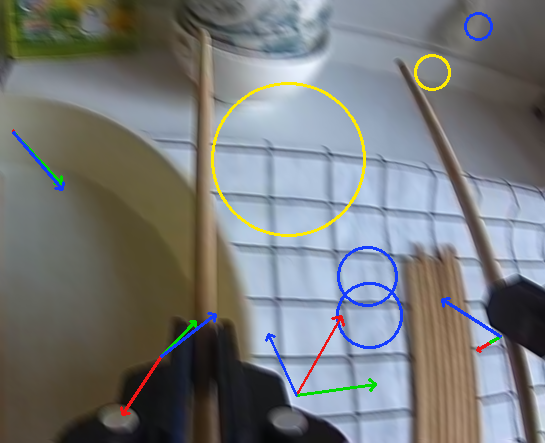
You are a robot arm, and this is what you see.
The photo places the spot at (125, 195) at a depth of 0.26 m.
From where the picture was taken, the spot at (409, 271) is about 0.32 m away.
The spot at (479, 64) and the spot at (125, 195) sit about 0.45 m from each other.
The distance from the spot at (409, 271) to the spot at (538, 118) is 0.39 m.
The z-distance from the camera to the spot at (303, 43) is 0.31 m.
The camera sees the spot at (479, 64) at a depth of 0.48 m.
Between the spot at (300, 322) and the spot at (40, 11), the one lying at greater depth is the spot at (40, 11).
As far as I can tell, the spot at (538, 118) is 0.53 m from the camera.
